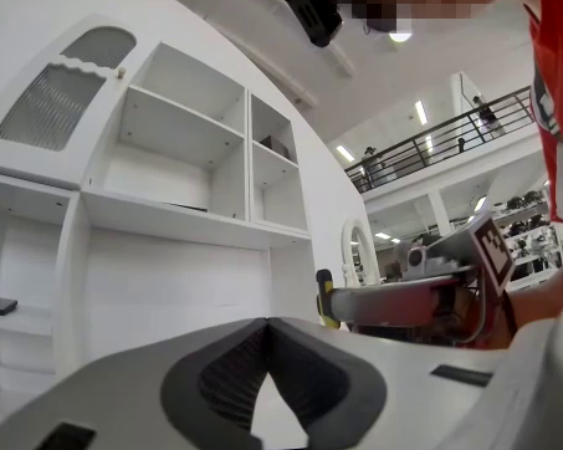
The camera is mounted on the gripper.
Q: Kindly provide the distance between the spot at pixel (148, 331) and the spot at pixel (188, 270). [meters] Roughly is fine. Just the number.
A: 0.2
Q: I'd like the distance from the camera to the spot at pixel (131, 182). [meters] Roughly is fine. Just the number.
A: 0.5
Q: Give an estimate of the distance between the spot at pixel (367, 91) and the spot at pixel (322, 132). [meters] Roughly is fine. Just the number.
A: 1.4
